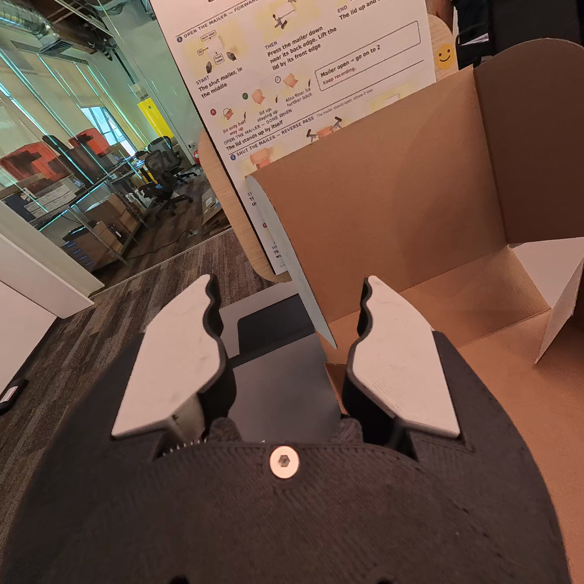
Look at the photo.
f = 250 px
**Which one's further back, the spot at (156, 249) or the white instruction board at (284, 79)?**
the spot at (156, 249)

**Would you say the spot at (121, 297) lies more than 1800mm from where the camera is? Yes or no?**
yes

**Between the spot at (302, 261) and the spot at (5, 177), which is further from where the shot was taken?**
the spot at (5, 177)

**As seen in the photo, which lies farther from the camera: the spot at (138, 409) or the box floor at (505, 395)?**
the box floor at (505, 395)

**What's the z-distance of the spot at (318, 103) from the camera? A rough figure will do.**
300mm

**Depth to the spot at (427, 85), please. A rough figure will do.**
302mm

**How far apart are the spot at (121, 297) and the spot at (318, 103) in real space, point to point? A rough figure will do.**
2993mm

